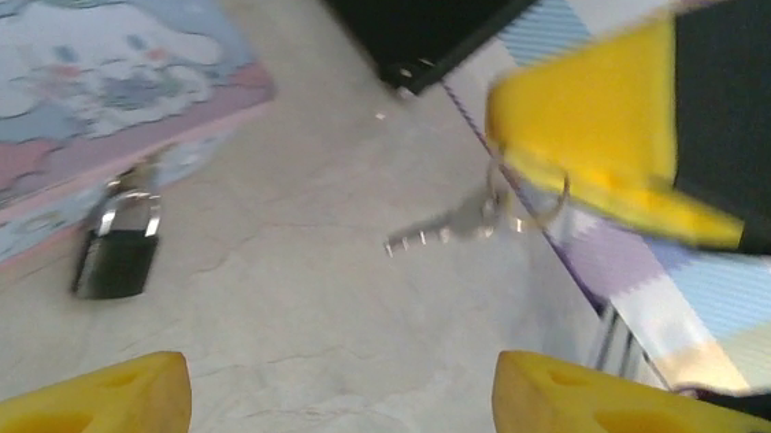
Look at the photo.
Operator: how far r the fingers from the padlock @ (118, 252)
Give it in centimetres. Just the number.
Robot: 15.9
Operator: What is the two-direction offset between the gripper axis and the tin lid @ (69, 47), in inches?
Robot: left by 4.0, then up by 1.1
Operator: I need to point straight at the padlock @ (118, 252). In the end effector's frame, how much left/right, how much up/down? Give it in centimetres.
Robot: left by 9.1, then down by 5.3
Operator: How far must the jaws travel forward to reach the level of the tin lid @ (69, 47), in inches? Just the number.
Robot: 5.2
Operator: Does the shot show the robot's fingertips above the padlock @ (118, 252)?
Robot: no
